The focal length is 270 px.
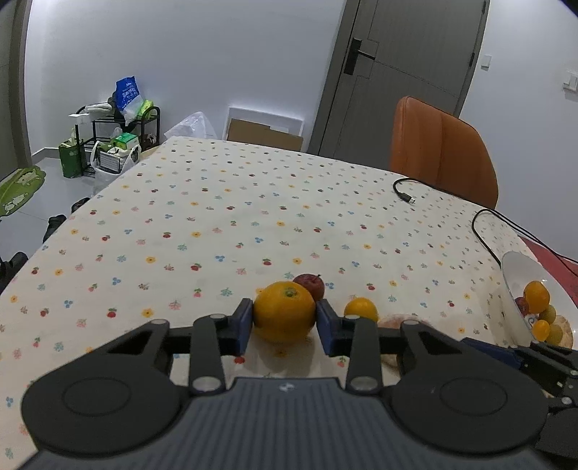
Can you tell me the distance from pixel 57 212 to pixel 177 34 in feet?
4.328

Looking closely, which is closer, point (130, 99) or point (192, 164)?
point (192, 164)

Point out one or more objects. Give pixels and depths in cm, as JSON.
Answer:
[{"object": "tabletop", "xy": [217, 217], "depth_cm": 25.1}, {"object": "big orange", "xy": [284, 311], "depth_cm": 13.5}]

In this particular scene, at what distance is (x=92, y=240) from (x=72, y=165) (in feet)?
6.384

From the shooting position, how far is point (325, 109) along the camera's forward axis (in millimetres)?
1439

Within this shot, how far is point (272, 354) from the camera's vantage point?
15.4cm

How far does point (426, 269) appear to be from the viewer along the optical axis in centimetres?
25.3

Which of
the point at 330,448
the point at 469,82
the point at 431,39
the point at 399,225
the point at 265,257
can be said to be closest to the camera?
the point at 330,448

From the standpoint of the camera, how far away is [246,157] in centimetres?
37.7

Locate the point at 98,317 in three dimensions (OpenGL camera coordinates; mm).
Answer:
(-124, -50, -140)

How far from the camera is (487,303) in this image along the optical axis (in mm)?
226

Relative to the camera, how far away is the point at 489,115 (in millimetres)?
1052

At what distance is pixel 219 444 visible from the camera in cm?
4.0

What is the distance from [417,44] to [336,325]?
1.740m

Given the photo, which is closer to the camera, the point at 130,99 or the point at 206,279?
the point at 206,279

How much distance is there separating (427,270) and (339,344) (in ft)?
0.643

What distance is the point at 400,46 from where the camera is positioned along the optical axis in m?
1.152

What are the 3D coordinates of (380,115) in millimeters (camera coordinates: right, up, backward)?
(570, 764, -1431)
